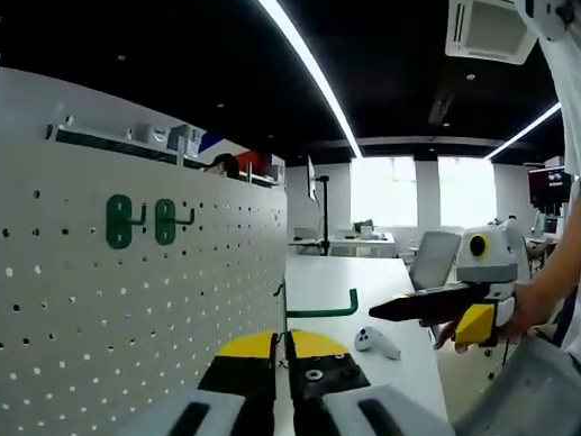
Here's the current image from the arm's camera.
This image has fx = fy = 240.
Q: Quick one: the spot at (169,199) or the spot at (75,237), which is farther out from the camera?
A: The spot at (169,199).
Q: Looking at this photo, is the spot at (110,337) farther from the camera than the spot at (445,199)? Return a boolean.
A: False
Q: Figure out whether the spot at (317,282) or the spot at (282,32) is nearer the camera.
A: The spot at (317,282).
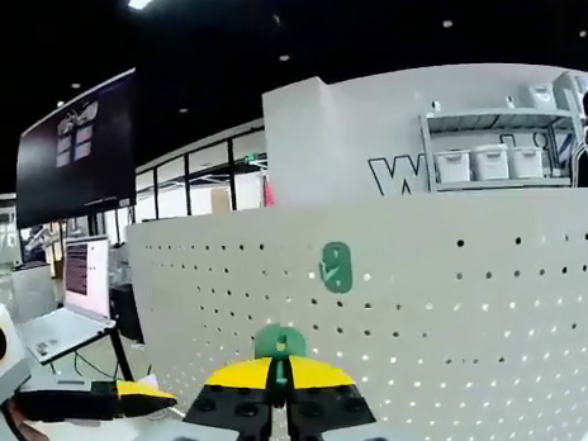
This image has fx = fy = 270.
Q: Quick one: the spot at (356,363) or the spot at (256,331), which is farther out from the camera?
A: The spot at (256,331).
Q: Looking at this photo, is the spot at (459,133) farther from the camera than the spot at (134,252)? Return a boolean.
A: True
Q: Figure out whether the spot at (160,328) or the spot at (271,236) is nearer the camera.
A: The spot at (271,236).
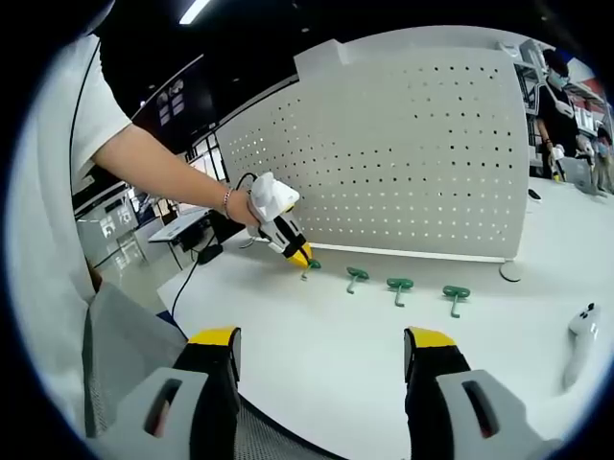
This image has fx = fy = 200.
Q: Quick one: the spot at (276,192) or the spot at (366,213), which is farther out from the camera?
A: The spot at (366,213).
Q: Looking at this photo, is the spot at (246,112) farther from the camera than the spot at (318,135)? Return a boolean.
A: True
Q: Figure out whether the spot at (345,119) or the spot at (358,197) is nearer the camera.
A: The spot at (345,119).
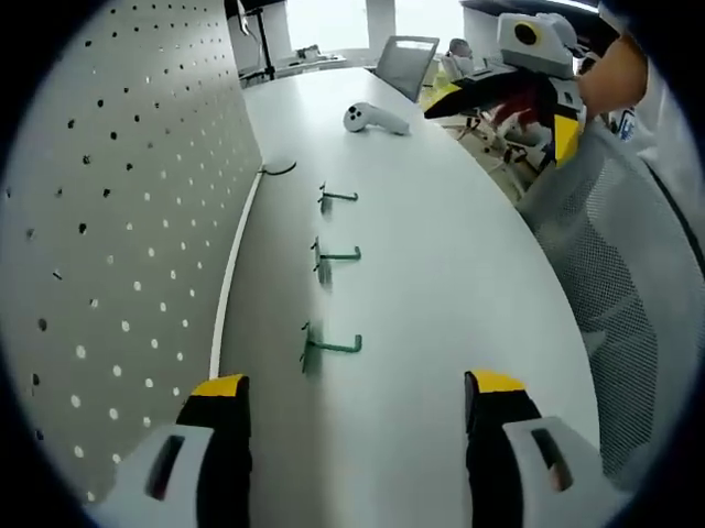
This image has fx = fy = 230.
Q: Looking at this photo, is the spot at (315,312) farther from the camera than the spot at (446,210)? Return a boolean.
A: False
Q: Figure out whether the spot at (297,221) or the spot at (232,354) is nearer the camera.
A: The spot at (232,354).
